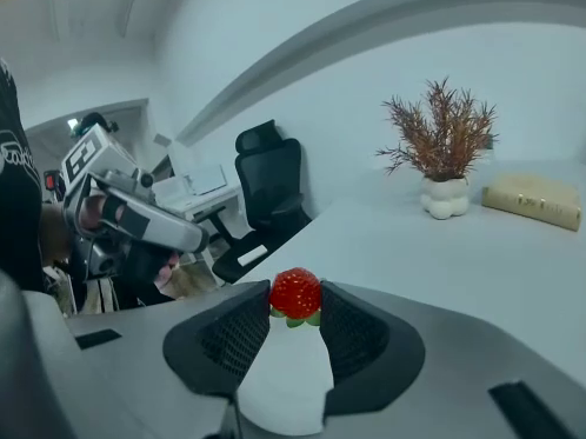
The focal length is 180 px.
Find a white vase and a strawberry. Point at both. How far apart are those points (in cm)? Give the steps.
White vase: pixel (445, 199), depth ≈ 29.0 cm
Strawberry: pixel (297, 293), depth ≈ 8.8 cm
Offset in the image plane ≈ 29.7 cm
Depth offset = 29.0 − 8.8 = 20.2 cm
Distance = √(offset in the image plane² + depth offset²) = √(29.7² + 20.2²) = 35.9 cm
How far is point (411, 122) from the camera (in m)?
0.29
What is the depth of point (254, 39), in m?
0.79
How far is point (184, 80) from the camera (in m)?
1.38
